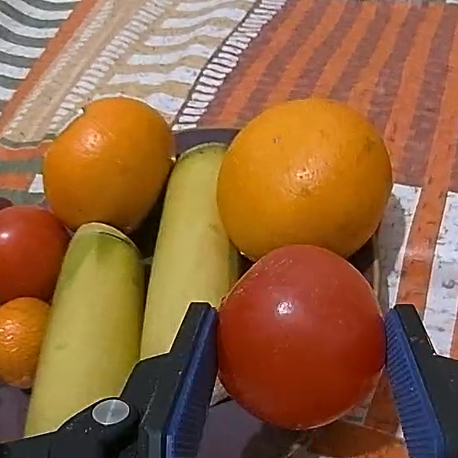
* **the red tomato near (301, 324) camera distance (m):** 0.106
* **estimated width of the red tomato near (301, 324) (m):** 0.043
